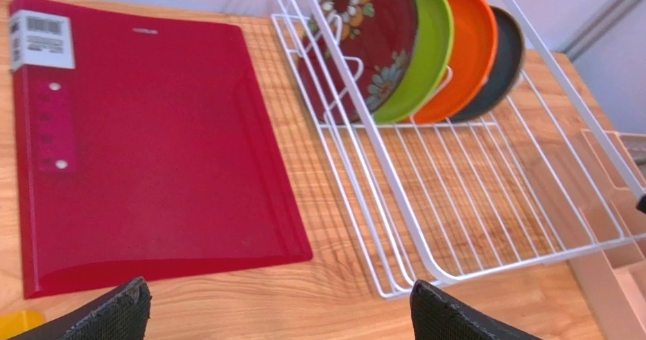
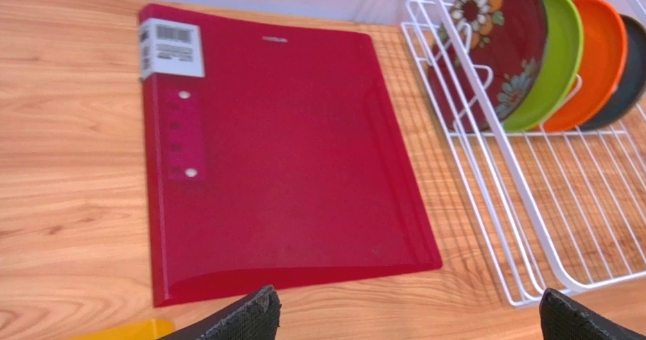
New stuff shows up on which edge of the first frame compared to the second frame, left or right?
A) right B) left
A) right
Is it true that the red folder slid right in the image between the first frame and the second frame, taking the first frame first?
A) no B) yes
B) yes
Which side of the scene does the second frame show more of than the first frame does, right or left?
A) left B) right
A) left
